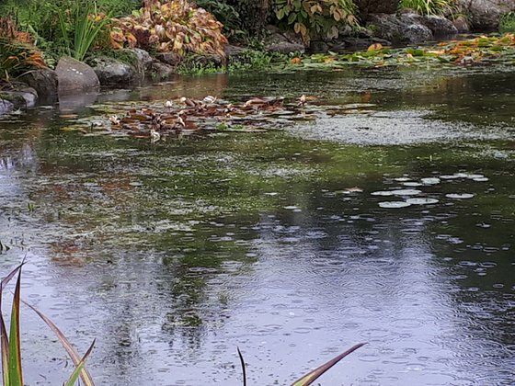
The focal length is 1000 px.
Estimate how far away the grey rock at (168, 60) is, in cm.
1418.8
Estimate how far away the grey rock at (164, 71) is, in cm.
1353.9
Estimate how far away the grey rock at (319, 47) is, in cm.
1760.9
